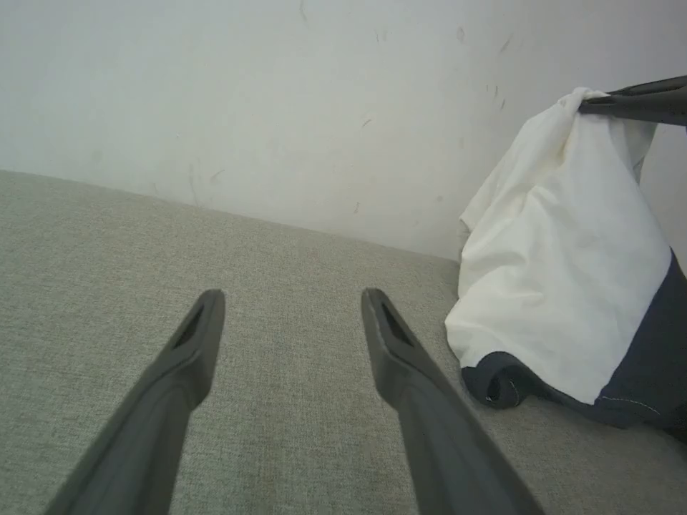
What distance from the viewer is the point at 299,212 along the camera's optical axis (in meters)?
0.564

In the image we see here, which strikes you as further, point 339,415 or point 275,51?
point 275,51

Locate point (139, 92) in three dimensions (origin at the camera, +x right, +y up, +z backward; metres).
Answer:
(-0.276, 0.225, -0.441)

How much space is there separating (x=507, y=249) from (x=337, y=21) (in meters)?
0.342

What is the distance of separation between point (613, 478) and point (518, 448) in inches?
2.69

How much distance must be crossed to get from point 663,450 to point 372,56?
48.6 cm

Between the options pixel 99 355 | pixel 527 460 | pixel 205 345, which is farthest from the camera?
pixel 527 460

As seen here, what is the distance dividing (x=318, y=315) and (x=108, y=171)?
0.435m

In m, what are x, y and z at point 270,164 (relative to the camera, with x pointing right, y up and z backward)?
(-0.111, 0.139, -0.517)

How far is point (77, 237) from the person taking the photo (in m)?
0.274

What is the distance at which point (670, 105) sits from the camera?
25.7 centimetres

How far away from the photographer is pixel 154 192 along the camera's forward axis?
0.518 meters

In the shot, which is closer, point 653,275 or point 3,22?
point 653,275

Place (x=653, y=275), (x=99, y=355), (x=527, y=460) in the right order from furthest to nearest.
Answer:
(x=653, y=275) → (x=527, y=460) → (x=99, y=355)

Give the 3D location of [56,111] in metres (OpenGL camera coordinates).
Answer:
(-0.401, 0.204, -0.438)

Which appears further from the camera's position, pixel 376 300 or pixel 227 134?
pixel 227 134

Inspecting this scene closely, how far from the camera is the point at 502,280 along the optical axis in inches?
12.41

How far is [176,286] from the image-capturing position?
257 millimetres

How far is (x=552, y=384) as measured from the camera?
0.878 feet

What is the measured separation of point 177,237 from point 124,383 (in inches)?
6.60

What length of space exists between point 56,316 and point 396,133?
45.7 cm

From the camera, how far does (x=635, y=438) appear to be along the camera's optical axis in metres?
0.274

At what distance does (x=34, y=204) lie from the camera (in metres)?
0.304
